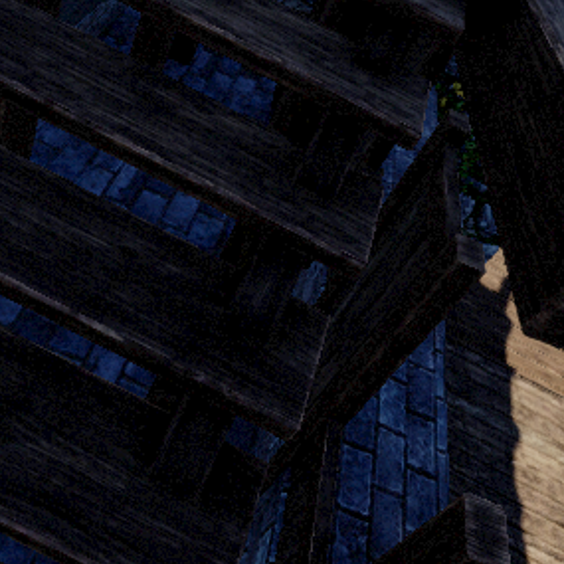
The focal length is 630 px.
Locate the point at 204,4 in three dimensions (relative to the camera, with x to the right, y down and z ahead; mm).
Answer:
(-205, -737, 1578)

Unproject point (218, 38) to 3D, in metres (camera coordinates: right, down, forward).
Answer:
(-0.16, -0.63, 1.54)

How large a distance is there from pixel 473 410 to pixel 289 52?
9.17m

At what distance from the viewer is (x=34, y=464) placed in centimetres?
134

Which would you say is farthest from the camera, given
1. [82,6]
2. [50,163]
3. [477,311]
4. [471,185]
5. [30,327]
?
[477,311]

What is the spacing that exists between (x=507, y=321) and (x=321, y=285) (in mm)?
8123

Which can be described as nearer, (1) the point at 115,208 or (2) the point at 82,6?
(1) the point at 115,208

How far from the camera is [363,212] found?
64.1 inches

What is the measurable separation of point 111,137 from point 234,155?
306mm

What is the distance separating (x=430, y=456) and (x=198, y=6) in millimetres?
3213

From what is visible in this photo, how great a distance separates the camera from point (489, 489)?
920 cm

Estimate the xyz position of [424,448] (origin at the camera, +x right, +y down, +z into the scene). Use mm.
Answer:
(857, 954, 4056)

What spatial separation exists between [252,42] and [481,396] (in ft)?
31.1

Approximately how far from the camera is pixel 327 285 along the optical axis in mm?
4300

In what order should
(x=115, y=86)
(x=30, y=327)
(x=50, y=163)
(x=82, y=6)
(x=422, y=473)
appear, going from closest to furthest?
(x=115, y=86), (x=422, y=473), (x=30, y=327), (x=50, y=163), (x=82, y=6)

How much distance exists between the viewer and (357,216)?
1.61 m

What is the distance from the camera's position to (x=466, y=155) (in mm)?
7921

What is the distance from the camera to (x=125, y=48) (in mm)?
7166

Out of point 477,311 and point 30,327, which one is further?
point 477,311

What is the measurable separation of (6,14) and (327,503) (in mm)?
2380

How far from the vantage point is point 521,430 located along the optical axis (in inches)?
398

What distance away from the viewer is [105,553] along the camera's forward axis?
1.30 metres

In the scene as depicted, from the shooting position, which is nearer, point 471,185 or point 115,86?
point 115,86
